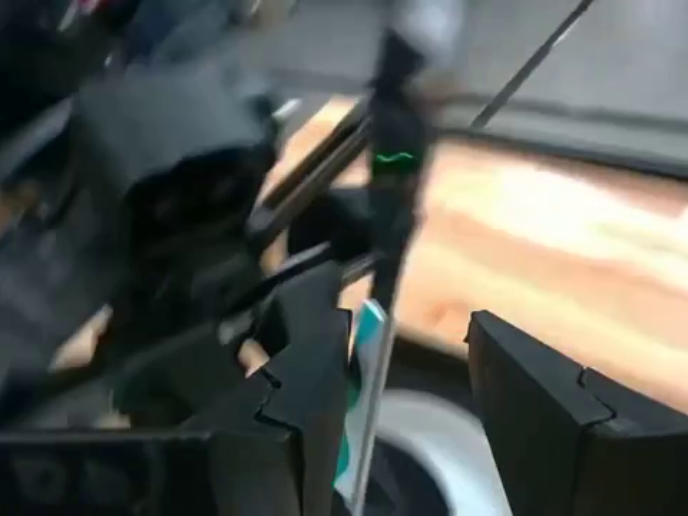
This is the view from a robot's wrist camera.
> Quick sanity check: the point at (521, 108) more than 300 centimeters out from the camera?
No.
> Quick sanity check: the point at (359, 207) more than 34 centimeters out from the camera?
No.
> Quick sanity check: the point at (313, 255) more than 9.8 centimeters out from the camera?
Yes.
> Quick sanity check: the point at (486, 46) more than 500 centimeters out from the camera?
No.
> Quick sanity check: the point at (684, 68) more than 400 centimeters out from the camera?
No.
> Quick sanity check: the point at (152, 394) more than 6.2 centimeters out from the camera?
Yes.
